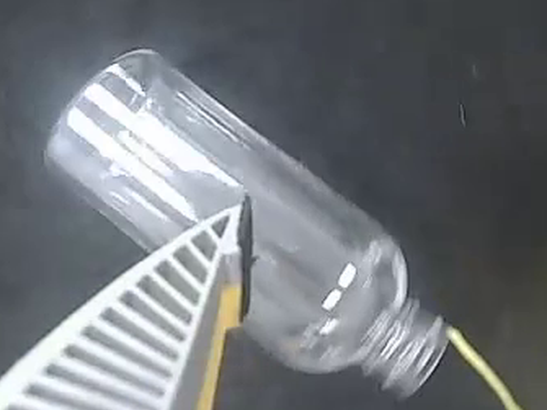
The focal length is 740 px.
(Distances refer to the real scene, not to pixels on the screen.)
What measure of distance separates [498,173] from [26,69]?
146 millimetres

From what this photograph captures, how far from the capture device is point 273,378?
0.225 meters

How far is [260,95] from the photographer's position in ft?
0.716

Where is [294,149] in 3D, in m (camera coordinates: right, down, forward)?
(0.006, -0.016, 0.217)

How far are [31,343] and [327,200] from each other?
0.104m

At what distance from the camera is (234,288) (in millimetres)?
122

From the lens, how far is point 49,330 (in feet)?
0.784

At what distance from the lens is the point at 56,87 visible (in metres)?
0.231

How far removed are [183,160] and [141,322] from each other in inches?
4.19

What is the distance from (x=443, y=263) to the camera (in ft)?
0.691

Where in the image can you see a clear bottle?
[307, 247]

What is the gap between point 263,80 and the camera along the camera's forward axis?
21.8 centimetres

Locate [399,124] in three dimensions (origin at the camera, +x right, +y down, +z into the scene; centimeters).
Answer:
(3.6, -2.3, 21.0)

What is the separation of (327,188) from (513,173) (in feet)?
0.173

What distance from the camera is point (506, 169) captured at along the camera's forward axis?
20.5cm
